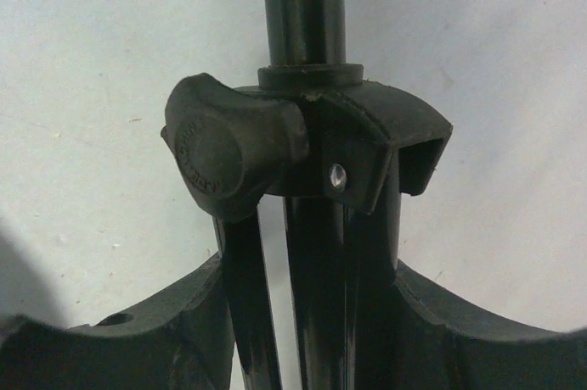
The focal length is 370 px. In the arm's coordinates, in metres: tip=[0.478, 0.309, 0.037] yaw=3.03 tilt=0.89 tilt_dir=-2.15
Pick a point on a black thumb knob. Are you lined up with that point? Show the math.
Black thumb knob: pixel (234, 135)
Going straight down, the gripper lands at: (305, 244)
Gap right in the image: about -0.049 m
Gap up in the image: about 0.040 m
Image right, in the arm's axes = (cos(yaw), sin(yaw)) = (cos(3.03), sin(3.03)) = (-0.994, 0.111)
Image up, in the arm's axes = (-sin(yaw), cos(yaw)) = (-0.111, -0.994)
Move = gap right * image right + gap up * image up = -0.049 * (-0.994, 0.111) + 0.040 * (-0.111, -0.994) = (0.044, -0.045) m
Goal = tip + move = (0.478, 0.309) + (0.044, -0.045) = (0.522, 0.264) m
Distance to move = sqrt(0.044^2 + (-0.045)^2) = 0.063 m
Lined up (within 0.02 m)? 0.063 >= 0.02, so no
